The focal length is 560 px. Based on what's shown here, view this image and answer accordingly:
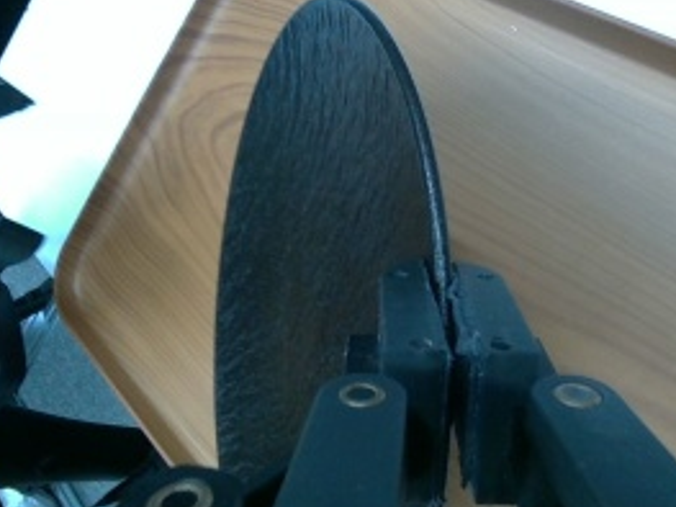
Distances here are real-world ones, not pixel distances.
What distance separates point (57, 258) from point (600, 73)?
1.025ft

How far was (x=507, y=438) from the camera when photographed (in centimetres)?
7.7

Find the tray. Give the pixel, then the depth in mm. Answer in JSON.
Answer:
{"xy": [667, 207], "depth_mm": 184}

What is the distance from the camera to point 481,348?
0.077 m

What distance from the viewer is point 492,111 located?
22.5 cm

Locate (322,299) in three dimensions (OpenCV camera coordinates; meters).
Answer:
(-0.005, 0.016, 0.187)

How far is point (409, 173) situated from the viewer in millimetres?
137

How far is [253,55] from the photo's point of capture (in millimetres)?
304

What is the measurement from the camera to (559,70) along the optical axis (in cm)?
21.3

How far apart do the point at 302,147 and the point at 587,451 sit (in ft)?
0.510

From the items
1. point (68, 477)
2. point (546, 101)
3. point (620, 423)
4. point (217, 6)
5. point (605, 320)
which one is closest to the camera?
point (620, 423)

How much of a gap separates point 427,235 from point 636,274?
10.5cm

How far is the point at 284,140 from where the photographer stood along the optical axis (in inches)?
8.22

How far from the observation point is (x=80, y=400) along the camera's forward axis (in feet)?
4.441

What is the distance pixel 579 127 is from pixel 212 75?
20.3 centimetres

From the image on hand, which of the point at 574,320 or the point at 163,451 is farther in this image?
the point at 163,451

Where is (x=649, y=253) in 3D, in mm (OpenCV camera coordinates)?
(108, 0, 184)

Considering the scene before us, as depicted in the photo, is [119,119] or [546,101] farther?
[119,119]
